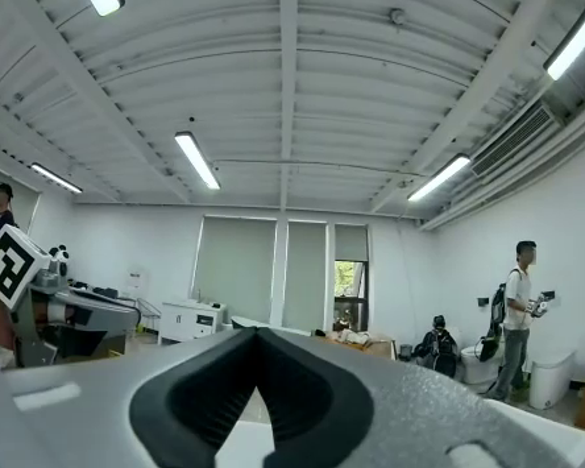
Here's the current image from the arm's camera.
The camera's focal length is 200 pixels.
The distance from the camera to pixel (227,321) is 3.19 m.
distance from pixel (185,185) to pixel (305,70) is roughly 2.75 m
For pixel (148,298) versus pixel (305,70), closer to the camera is pixel (305,70).
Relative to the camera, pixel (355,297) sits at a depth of 3.68 m.
